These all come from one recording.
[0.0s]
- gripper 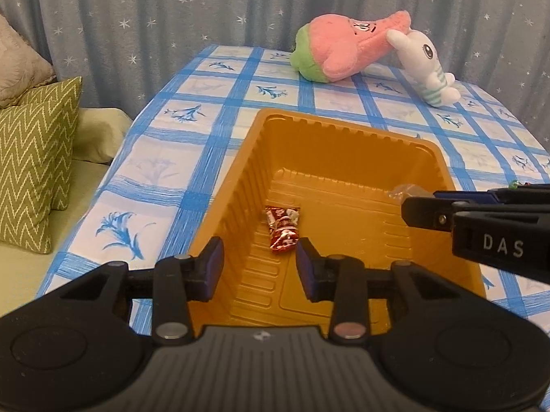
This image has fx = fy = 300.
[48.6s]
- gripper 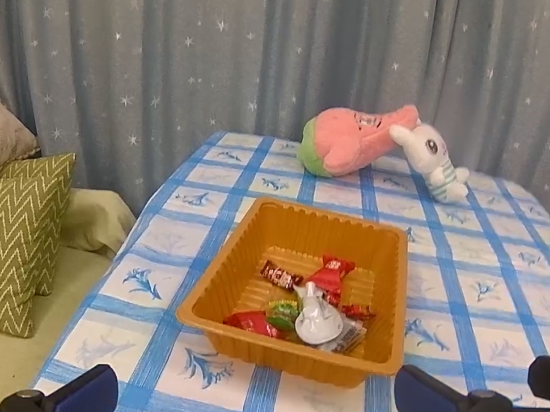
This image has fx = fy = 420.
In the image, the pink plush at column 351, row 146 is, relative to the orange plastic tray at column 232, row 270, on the right.
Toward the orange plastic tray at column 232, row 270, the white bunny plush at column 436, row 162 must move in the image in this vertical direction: down.
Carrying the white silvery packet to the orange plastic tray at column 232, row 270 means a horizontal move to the left in the frame.
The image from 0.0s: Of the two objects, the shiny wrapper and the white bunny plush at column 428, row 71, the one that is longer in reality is the white bunny plush.
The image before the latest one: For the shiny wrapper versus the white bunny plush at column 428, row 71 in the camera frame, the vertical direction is down.
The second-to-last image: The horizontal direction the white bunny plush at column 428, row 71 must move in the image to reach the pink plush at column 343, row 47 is left.
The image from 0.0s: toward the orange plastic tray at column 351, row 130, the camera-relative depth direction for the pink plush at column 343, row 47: closer
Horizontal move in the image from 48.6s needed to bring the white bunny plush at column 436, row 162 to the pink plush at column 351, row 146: left.
